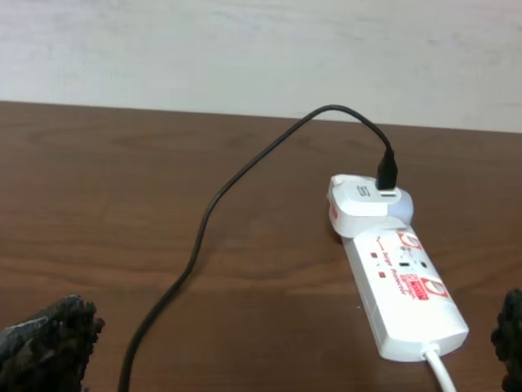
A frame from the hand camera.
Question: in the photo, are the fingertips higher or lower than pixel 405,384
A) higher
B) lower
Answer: A

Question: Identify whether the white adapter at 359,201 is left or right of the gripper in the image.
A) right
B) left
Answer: A

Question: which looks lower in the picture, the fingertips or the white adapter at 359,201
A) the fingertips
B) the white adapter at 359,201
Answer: A

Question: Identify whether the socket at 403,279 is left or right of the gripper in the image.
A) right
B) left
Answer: A

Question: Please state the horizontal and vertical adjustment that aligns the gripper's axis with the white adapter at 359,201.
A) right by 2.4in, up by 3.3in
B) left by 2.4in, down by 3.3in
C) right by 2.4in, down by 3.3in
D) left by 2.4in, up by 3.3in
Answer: C

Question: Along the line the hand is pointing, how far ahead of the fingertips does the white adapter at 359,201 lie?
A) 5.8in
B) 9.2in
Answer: B

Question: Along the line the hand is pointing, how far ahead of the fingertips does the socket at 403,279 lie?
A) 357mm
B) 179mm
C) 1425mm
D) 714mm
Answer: B

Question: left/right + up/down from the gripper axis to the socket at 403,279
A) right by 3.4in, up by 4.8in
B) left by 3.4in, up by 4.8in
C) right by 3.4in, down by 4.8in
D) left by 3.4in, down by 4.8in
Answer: C

